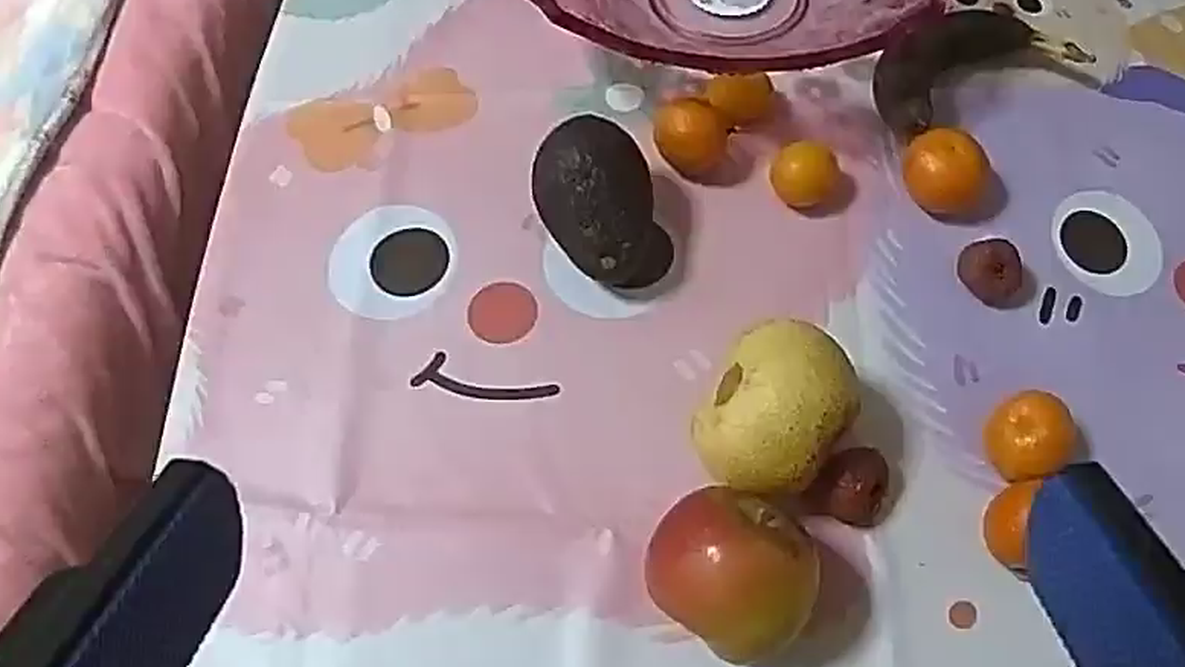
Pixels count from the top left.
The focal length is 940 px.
Rotate the picture 90 degrees clockwise. Does the red apple end up above or below the blackened banana?
Answer: Above
Relative to the yellow pear, does the blackened banana belong to the background or the foreground of the shot?
Answer: The background
Is it wrong to say the red apple isn't to the left of the blackened banana?
Answer: Yes
Rebuilding this photo as paper cutout layers, should the yellow pear be placed in front of the blackened banana?
Answer: Yes
If you crop this photo from the bottom edge upward, is the blackened banana the last of the two to be cut away, compared with the yellow pear?
Answer: Yes
